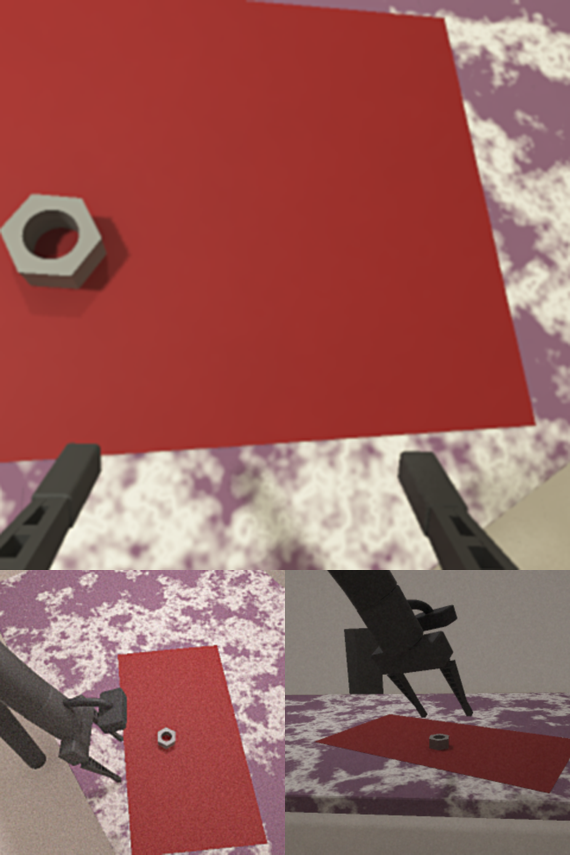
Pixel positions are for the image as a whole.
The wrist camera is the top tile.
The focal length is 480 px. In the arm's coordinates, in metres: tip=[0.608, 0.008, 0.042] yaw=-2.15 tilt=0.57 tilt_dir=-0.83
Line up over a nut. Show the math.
Nut: at (42, 221)
Where the gripper would land: (216, 452)
Error right in the image ≈ -0.088 m
Error up in the image ≈ 0.104 m
Image right, in the arm's axes = (cos(yaw), sin(yaw)) = (cos(-2.15), sin(-2.15)) = (-0.547, -0.837)
Image up, in the arm's axes = (-sin(yaw), cos(yaw)) = (0.837, -0.547)
Move = error right × image right + error up × image up = -0.088 × (-0.547, -0.837) + 0.104 × (0.837, -0.547) = (0.135, 0.017) m
Target = tip + move = (0.608, 0.008) + (0.135, 0.017) = (0.743, 0.025) m
Distance to move = √(0.135² + 0.017²) = 0.136 m
Lined up already (within 0.02 m)? 0.136 ≥ 0.02, so no
